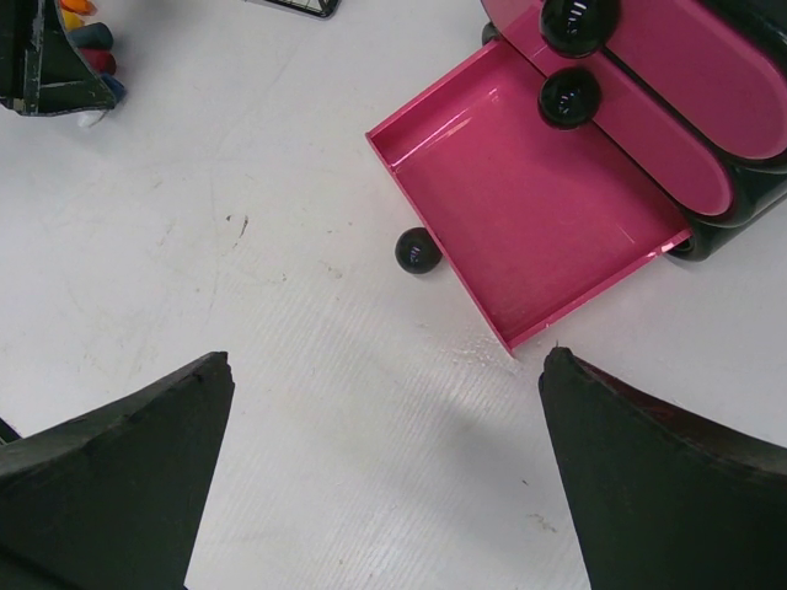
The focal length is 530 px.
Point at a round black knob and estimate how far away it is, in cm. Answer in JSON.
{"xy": [565, 30], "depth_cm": 20.8}
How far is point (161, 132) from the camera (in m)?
0.450
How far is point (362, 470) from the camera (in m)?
0.348
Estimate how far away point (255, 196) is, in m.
0.413
